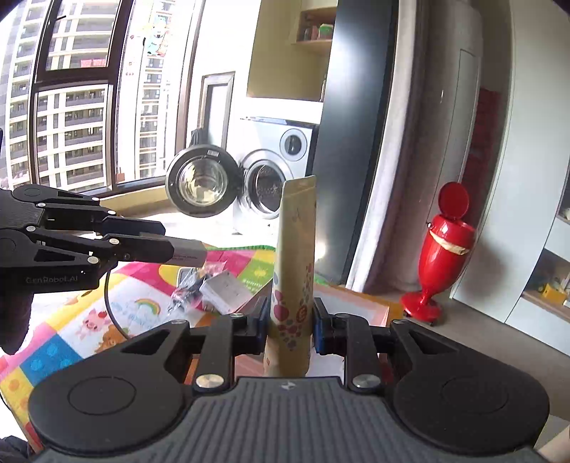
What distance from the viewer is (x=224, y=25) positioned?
5.120 feet

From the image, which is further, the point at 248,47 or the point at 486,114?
the point at 248,47

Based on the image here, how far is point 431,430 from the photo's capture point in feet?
0.120

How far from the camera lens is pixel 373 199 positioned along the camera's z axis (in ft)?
4.053

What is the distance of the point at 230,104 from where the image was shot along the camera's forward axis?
68.07 inches

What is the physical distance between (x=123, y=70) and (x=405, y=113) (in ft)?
6.749

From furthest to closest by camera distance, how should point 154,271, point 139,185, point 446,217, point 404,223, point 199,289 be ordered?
point 139,185, point 404,223, point 446,217, point 154,271, point 199,289

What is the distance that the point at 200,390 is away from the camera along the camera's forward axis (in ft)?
0.173

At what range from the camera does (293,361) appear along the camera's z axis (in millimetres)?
108

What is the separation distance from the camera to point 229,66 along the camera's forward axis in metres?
1.649

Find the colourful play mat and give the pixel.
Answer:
(68, 331)

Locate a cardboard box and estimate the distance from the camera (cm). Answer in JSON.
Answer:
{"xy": [356, 303], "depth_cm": 42.1}

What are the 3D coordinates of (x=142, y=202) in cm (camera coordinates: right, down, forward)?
(-125.9, -32.0, 200.3)

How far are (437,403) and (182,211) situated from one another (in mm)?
1814

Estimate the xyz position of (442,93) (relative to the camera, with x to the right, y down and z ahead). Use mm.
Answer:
(783, -746, 1039)

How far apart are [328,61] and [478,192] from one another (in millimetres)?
1570

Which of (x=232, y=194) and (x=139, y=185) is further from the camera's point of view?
(x=139, y=185)

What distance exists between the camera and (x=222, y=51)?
5.405 feet

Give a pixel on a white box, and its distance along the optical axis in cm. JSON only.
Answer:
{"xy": [228, 290], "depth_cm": 43.3}

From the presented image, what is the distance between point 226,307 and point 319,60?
7.184 feet
